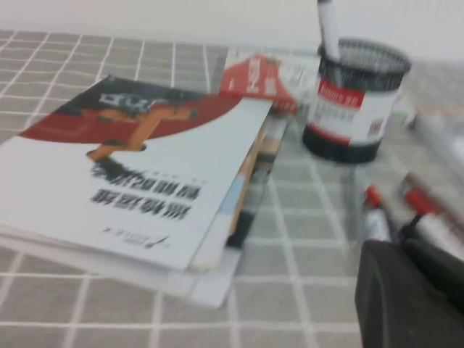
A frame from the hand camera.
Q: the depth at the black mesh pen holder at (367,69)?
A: 40.7cm.
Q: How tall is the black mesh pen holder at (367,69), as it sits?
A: 10.0cm.
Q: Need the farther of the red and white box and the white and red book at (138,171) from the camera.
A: The red and white box.
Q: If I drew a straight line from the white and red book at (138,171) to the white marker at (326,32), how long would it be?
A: 22.7cm.
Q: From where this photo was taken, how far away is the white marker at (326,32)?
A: 43.1cm.
